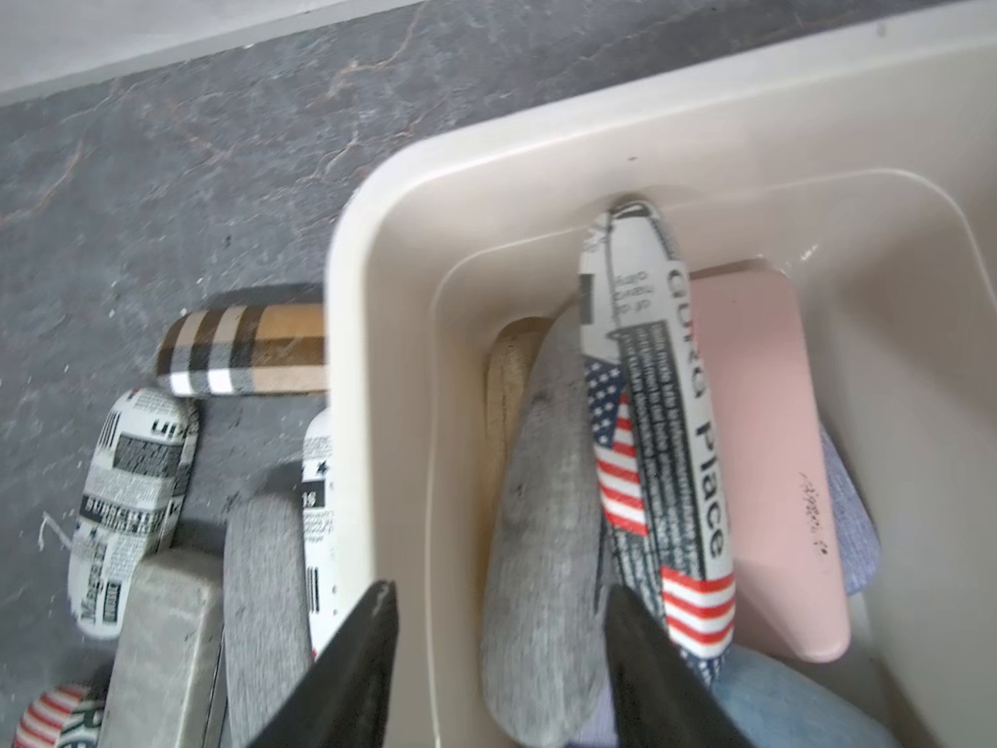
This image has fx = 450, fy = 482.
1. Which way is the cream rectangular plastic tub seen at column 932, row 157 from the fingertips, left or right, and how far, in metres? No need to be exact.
Around 0.14 metres to the right.
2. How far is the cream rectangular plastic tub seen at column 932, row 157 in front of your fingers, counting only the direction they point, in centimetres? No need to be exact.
I'd say 10 centimetres.
